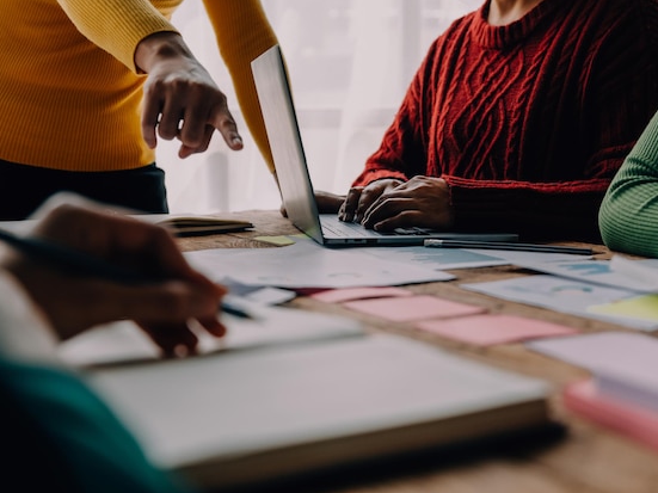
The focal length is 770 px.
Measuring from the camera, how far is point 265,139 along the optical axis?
1511 mm

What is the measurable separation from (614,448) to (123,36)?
0.88 metres

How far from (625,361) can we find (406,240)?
59 centimetres

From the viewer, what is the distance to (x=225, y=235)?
1156 mm

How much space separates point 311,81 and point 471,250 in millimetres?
1560

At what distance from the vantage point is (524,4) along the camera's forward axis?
5.09ft

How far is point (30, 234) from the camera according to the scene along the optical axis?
0.47m

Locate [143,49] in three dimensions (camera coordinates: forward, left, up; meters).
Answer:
(1.04, 0.25, 0.26)

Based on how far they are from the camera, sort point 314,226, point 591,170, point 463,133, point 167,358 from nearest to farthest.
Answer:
point 167,358
point 314,226
point 591,170
point 463,133

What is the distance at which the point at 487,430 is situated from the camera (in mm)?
369

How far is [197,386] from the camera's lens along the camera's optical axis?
400 mm

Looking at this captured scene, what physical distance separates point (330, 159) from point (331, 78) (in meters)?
0.26

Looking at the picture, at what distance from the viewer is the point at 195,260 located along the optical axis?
91 cm

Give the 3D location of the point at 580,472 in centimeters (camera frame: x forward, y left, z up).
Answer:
(34, -11, -10)

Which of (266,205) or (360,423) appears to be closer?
(360,423)

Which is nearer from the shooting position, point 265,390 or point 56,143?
point 265,390

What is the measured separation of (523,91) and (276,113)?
0.58m

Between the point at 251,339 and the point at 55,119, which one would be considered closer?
the point at 251,339

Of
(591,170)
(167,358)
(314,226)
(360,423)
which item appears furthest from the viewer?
(591,170)

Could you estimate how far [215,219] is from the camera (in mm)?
1241

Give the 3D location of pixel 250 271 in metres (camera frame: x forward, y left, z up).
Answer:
(0.83, 0.08, -0.03)

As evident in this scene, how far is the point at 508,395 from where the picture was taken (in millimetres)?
378

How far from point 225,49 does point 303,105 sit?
98cm
